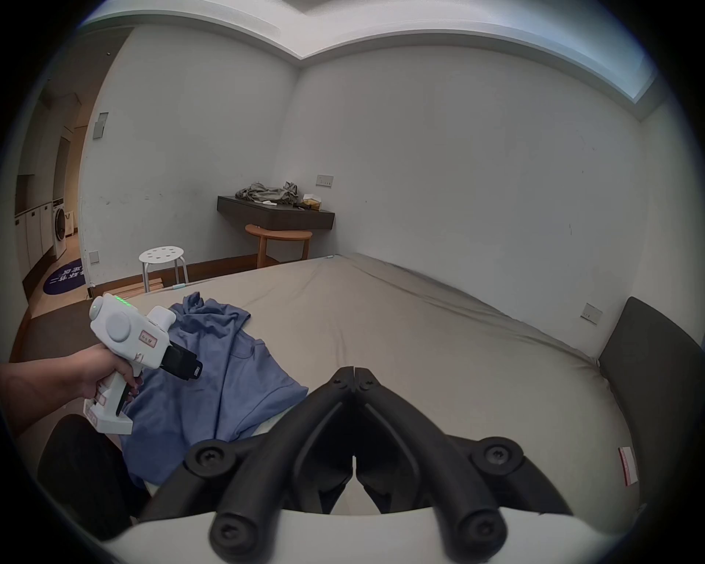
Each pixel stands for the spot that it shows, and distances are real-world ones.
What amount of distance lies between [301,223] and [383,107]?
109.0 cm

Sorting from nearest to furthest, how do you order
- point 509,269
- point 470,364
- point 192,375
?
point 192,375 < point 470,364 < point 509,269

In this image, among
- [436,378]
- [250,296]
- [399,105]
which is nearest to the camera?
[436,378]

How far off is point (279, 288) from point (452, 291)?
984mm

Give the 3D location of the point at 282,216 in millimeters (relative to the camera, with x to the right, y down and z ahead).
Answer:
(-439, -419, 1231)

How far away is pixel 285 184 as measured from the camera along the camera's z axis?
1.785m

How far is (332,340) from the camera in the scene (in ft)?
1.901

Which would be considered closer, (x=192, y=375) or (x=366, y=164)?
(x=192, y=375)

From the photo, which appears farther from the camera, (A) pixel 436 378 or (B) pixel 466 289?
(B) pixel 466 289

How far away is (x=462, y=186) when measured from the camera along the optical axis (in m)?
1.075

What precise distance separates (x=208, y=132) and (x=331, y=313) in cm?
190.5

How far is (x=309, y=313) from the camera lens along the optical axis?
68.4 centimetres

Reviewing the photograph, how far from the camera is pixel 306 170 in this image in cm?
170.8

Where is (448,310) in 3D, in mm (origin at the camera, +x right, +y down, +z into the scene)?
(468, 134, 943)

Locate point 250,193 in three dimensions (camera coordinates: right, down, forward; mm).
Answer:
(-810, -712, 1454)

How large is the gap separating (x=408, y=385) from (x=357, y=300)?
43.9 cm

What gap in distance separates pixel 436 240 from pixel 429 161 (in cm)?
52.5

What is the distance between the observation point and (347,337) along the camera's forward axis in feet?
1.986

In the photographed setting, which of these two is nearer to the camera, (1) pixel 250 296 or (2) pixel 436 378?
(2) pixel 436 378

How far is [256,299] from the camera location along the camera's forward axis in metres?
0.676

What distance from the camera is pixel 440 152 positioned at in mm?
1089

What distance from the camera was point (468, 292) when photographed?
3.903 feet

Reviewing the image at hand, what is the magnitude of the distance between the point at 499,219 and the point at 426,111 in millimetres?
871
